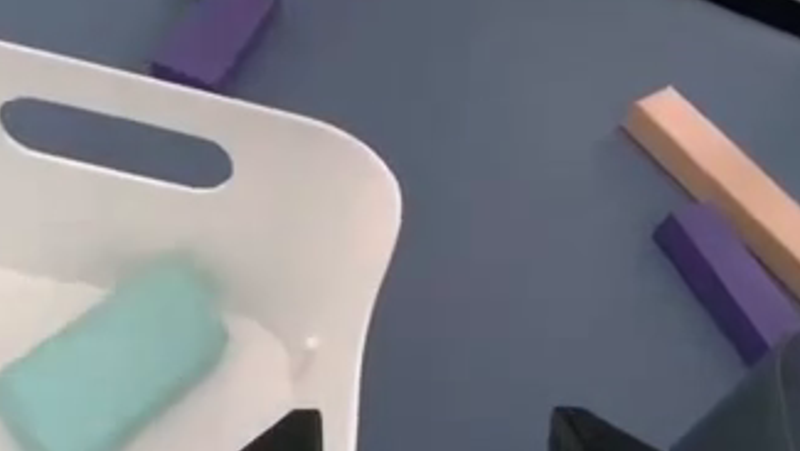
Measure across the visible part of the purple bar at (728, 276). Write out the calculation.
Real size ≈ 2.8 cm
Edges: (700, 299), (755, 256)
Size in pixels = √((755 − 700)² + (299 − 256)²) = 70 px
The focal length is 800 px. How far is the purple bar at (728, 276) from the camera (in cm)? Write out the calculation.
Distance = focal length × real size / size in pixels = 800 × 2.8 / 70 = 32.0 cm
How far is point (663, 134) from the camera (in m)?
0.345
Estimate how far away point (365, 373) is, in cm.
25.3
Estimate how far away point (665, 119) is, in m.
0.347
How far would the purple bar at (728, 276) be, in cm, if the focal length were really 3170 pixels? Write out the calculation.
Distance = focal length × real size / size in pixels = 3170 × 2.8 / 70 = 126.8 cm
